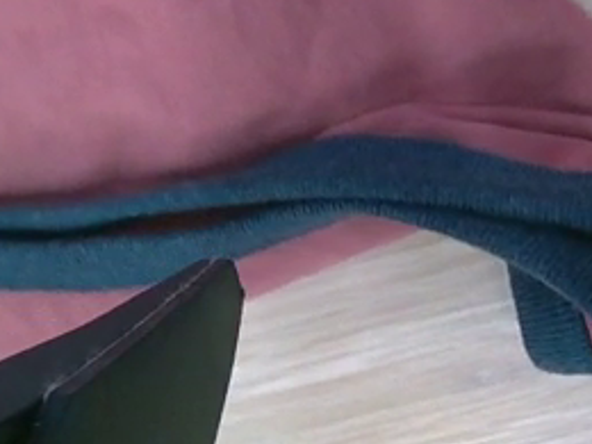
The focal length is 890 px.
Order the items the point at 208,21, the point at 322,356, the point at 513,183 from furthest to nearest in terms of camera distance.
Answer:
the point at 322,356, the point at 208,21, the point at 513,183

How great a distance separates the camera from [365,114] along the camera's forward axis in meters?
0.198

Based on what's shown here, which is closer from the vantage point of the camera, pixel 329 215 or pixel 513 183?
pixel 513 183

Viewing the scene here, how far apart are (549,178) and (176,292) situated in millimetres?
83

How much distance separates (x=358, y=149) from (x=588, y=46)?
0.054 metres

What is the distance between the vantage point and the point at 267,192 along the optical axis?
0.201m

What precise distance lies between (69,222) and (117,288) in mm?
19

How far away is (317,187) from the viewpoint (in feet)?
0.638

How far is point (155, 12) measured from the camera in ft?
0.664

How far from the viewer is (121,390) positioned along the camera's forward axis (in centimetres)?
10.5

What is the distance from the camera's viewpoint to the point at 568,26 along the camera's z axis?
179 millimetres

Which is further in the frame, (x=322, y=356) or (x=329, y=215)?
(x=322, y=356)

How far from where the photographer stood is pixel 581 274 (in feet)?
0.557

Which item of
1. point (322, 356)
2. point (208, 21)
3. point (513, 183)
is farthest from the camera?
point (322, 356)

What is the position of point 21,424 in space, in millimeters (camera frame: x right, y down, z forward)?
(-24, 18, 85)

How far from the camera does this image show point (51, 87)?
0.710 ft

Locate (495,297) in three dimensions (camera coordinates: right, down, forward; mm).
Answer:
(47, 18, 210)

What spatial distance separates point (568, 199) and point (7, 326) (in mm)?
145

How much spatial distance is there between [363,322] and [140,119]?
0.071m

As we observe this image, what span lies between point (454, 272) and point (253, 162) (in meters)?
0.053

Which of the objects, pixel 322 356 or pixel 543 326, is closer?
pixel 543 326

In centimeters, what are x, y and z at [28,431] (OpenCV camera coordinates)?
(-2.3, 1.9, 8.6)

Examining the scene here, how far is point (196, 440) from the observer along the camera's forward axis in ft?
0.438
